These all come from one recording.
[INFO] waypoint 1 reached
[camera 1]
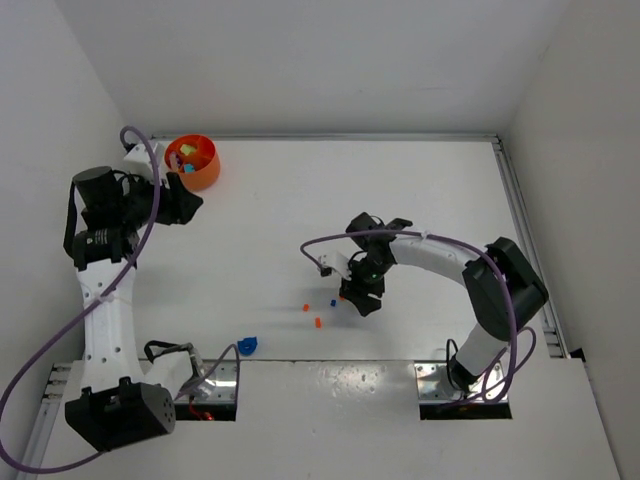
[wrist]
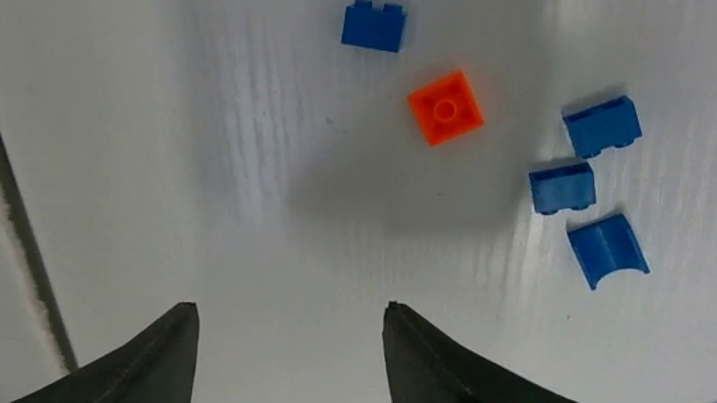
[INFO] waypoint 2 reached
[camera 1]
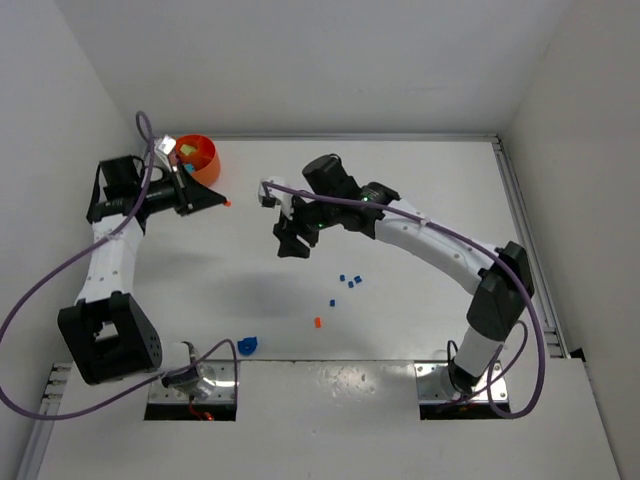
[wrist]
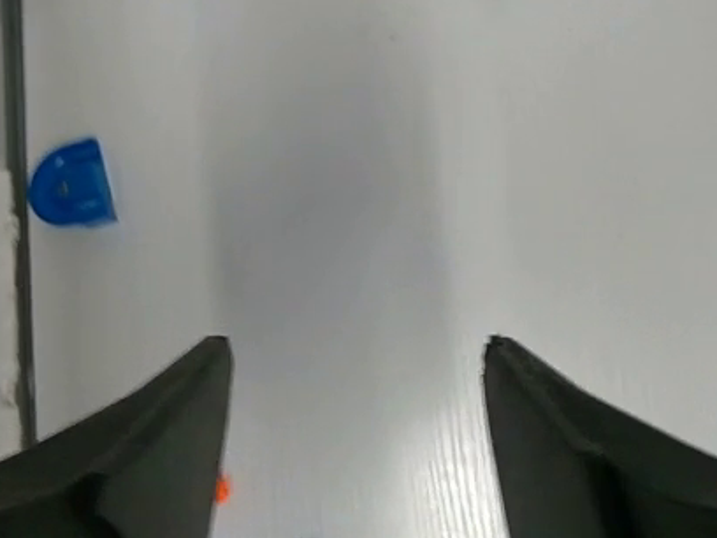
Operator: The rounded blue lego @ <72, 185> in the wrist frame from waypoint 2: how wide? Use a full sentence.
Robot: The real-world width of the rounded blue lego @ <72, 185> in the wrist frame from waypoint 2 is close to 43 millimeters.
